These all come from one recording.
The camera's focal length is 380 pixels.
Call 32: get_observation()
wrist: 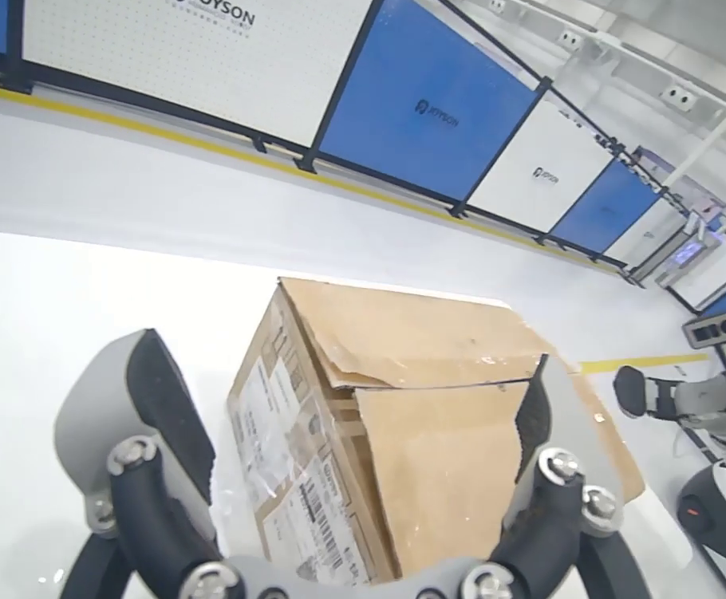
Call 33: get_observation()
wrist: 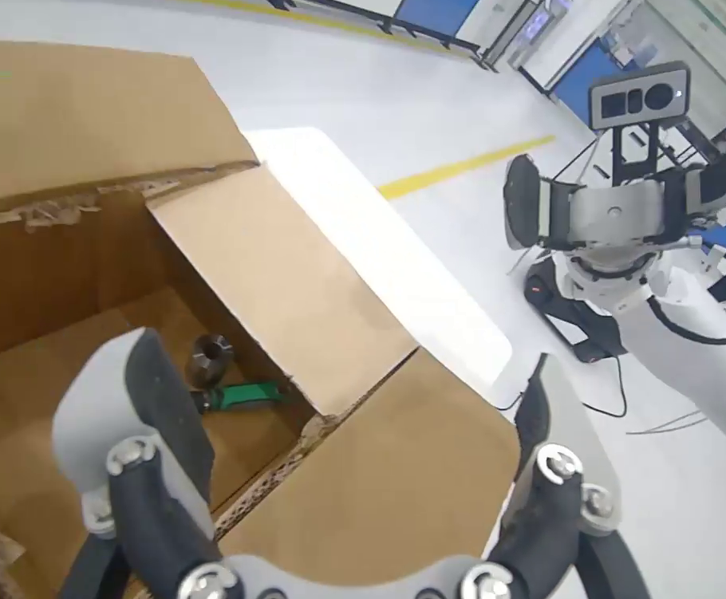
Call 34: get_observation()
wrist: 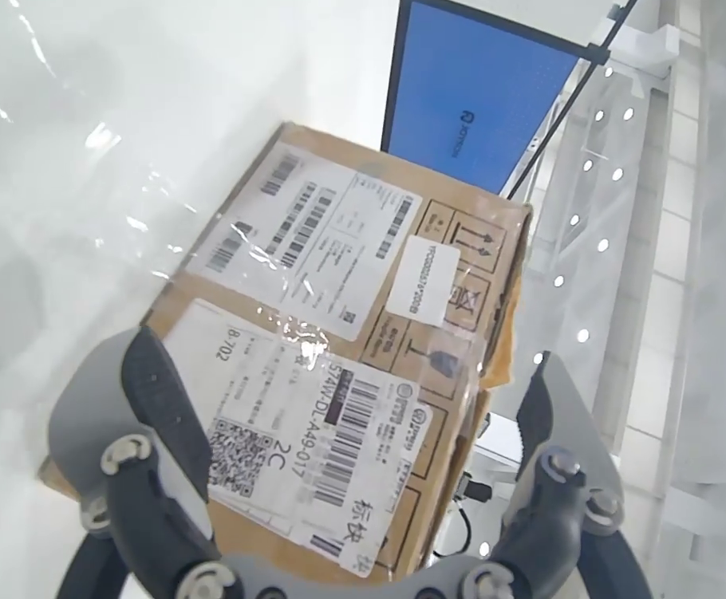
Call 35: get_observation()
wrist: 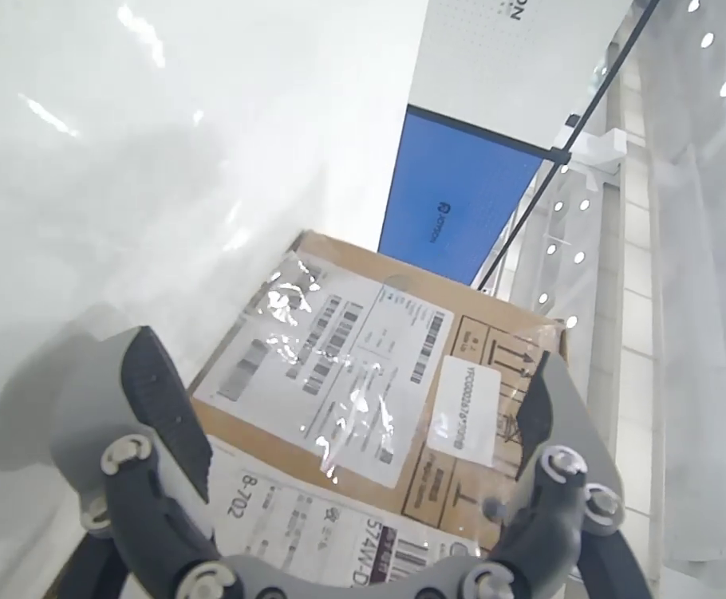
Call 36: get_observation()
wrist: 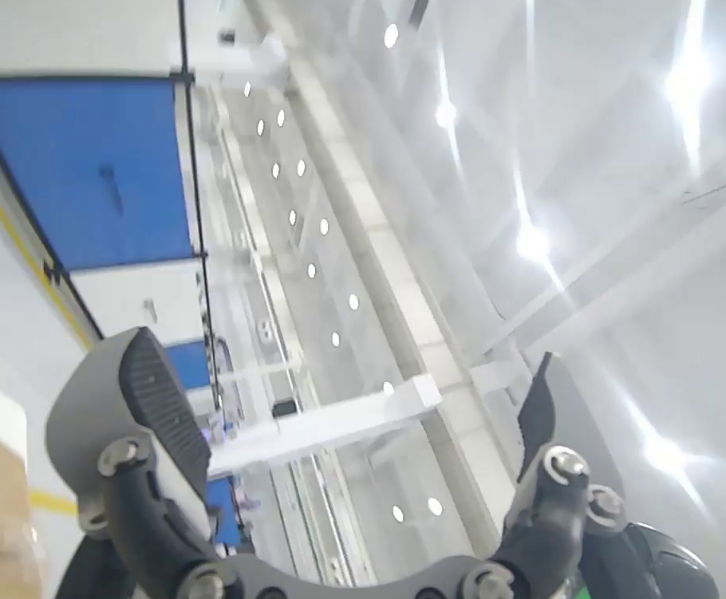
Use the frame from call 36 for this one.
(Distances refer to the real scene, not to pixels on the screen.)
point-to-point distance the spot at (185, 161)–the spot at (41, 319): 1.4 metres
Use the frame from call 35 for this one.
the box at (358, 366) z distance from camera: 0.2 metres
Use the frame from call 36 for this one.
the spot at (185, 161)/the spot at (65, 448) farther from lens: the spot at (185, 161)
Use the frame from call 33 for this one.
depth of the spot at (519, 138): 3.8 metres
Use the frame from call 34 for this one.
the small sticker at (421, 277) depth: 0.2 metres
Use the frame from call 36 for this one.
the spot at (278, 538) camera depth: 6.1 metres
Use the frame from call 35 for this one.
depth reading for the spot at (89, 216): 0.1 metres
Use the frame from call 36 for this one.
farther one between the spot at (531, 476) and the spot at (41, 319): the spot at (41, 319)
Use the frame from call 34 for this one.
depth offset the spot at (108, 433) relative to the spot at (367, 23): -0.2 metres
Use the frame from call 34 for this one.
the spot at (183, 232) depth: 0.2 metres
